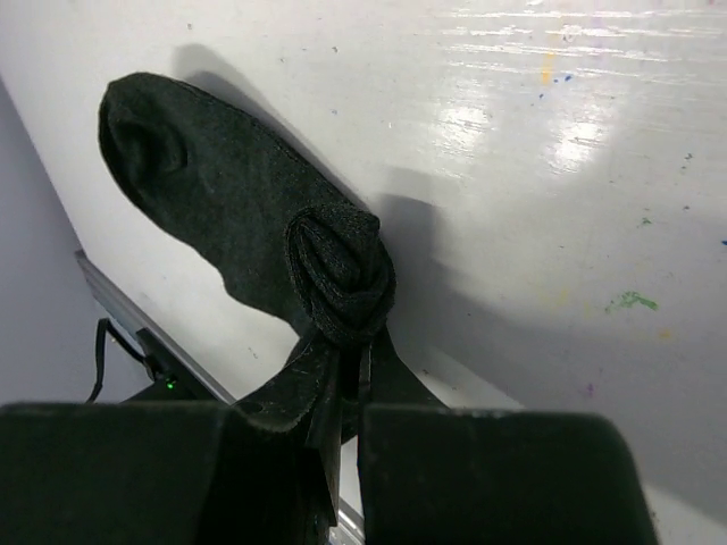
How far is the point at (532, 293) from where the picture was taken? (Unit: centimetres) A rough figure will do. 11
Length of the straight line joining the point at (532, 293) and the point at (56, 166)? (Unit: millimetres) 500
